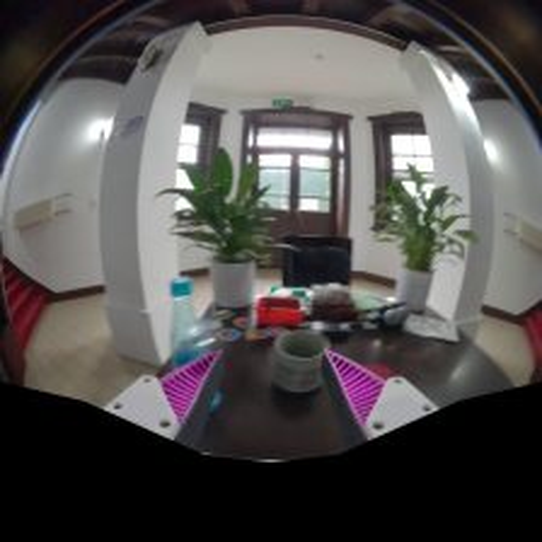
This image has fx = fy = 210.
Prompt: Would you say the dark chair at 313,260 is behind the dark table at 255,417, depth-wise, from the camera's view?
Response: yep

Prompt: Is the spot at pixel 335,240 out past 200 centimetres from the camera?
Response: nope

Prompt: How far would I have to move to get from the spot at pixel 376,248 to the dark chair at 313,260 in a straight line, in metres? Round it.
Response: Approximately 2.51 metres.

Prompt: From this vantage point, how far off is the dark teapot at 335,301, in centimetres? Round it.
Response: It's about 65 centimetres away.

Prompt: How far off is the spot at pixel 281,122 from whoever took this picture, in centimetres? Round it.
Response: Around 317 centimetres.

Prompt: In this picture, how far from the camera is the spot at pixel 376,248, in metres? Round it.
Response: Roughly 3.23 metres from the viewpoint.

